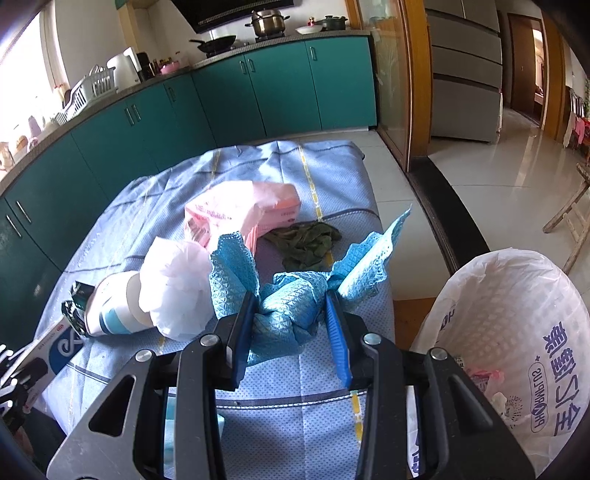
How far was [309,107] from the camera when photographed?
4.569 feet

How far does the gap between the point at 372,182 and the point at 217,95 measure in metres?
1.231

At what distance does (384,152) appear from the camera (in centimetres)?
123.5

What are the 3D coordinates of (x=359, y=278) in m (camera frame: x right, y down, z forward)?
(0.034, 0.020, 0.109)

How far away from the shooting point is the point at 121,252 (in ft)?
0.885

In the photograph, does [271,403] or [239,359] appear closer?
[239,359]

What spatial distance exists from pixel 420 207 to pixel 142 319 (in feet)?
3.342

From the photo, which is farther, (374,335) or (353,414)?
(353,414)

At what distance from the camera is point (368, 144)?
1.325 metres

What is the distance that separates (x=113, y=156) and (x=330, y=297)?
1.051 metres

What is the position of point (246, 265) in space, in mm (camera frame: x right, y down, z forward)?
(-27, 15, 130)

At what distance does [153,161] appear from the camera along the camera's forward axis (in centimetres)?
96.3

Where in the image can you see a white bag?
(516, 332)

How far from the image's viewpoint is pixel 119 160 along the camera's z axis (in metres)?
0.735

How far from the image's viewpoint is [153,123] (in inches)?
36.38

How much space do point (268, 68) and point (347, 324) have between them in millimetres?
1615

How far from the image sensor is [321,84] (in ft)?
4.130

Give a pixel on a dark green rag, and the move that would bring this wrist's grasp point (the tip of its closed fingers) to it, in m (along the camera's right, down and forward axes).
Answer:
[306, 244], offset (0.011, -0.033, 0.062)

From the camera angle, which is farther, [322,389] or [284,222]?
[284,222]

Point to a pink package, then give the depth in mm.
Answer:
[243, 214], 163 mm

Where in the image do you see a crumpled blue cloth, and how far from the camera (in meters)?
(295, 310), 0.104 meters
